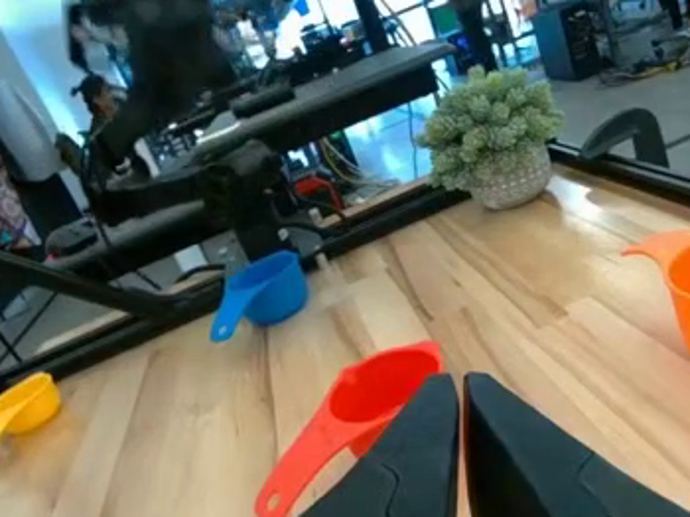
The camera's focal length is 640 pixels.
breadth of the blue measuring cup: 0.090 m
